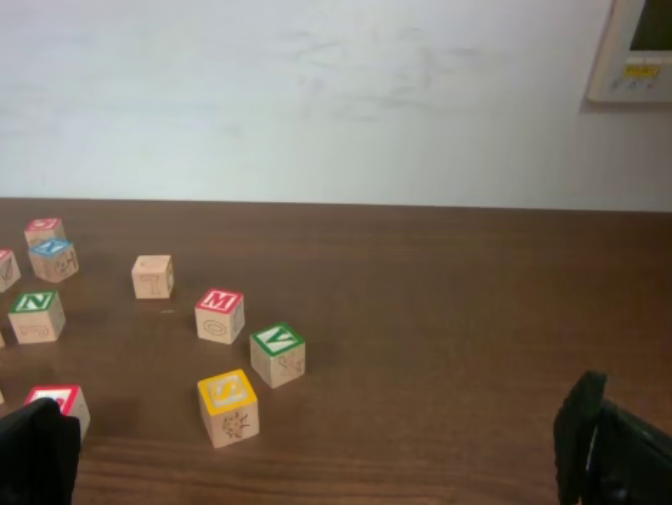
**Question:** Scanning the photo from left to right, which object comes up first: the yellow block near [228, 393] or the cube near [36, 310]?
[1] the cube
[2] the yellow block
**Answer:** [1] the cube

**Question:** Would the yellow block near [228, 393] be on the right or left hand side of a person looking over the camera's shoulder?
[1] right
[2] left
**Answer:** [2] left

